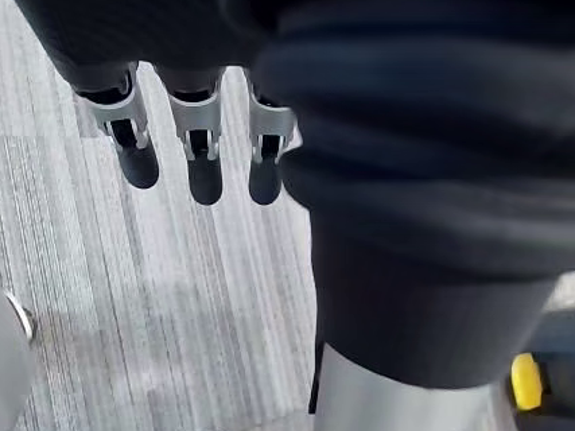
The range from the camera to the surface at column 59, row 318 is 49.7 centimeters.
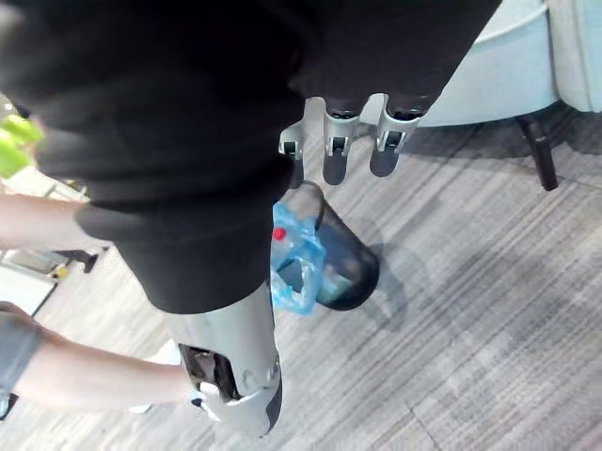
The range from the camera to the surface at column 557, row 368 is 38.7 centimeters.
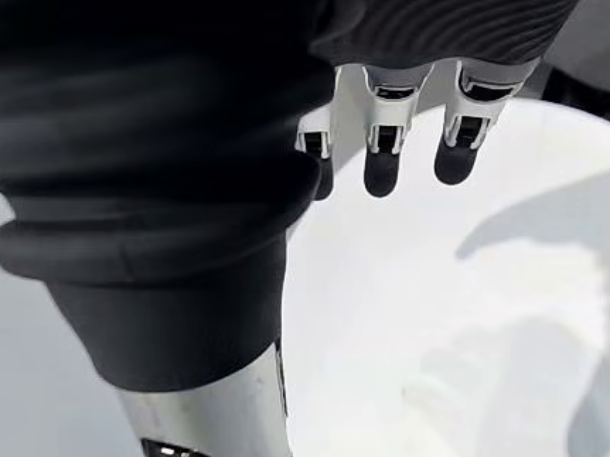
The range from the camera to the surface at column 409, row 27 is 7.0 centimeters.
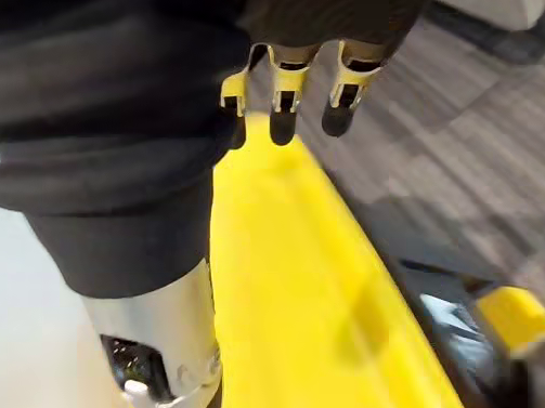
The range from the camera to the surface at column 299, row 74 is 14.8 centimeters.
